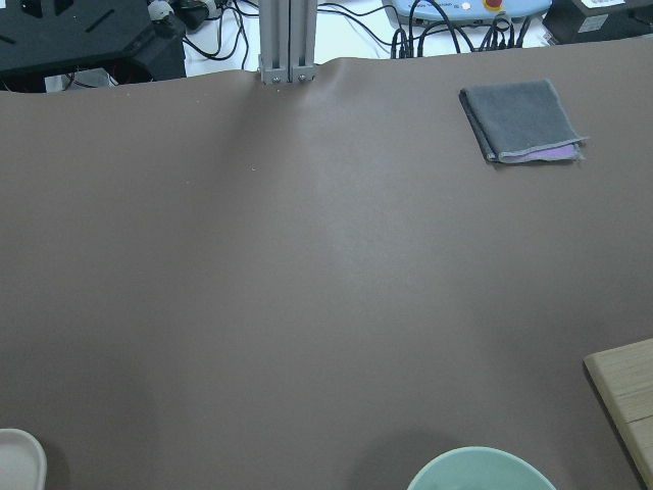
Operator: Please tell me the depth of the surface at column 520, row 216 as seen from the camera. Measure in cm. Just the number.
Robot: 53.0
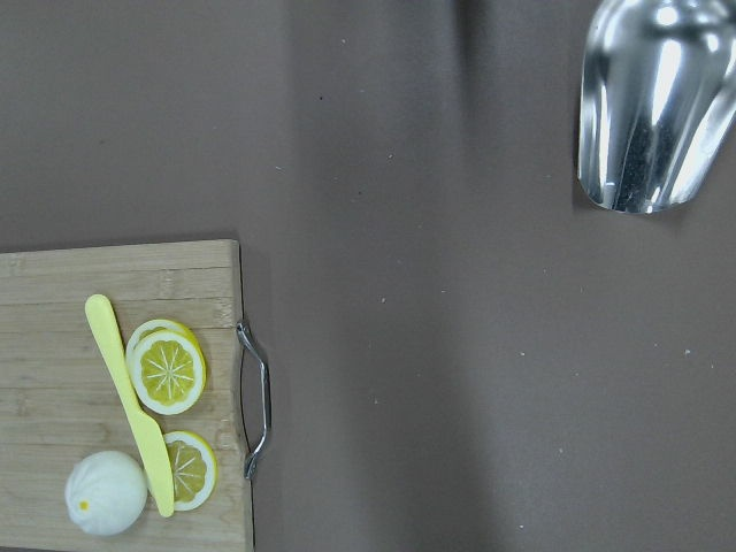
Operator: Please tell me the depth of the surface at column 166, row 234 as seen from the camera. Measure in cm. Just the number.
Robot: 41.6
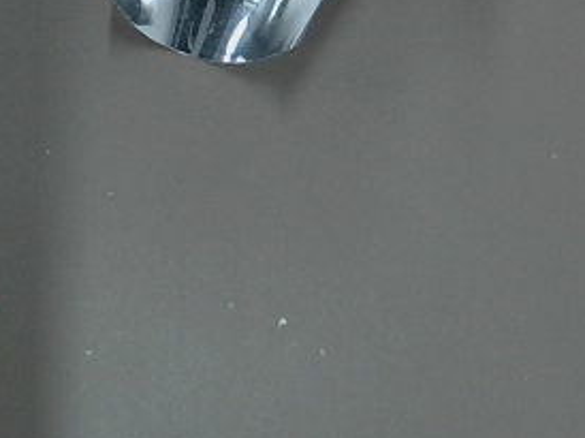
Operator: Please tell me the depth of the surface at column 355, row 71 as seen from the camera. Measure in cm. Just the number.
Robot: 35.2
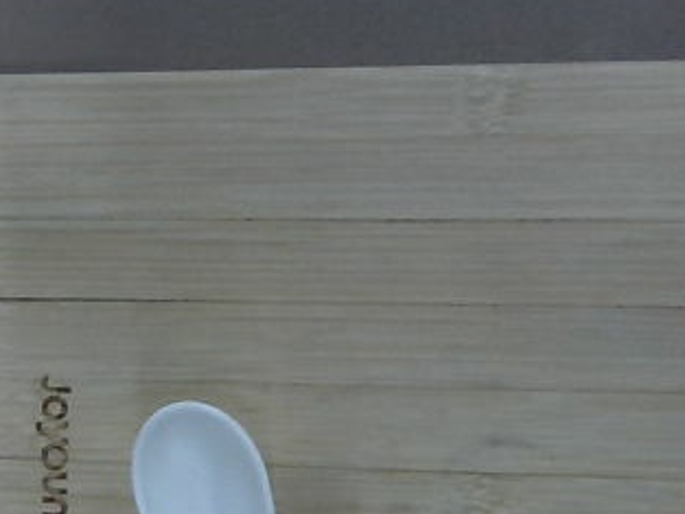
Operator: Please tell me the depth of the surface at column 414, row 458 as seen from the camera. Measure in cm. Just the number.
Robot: 26.8
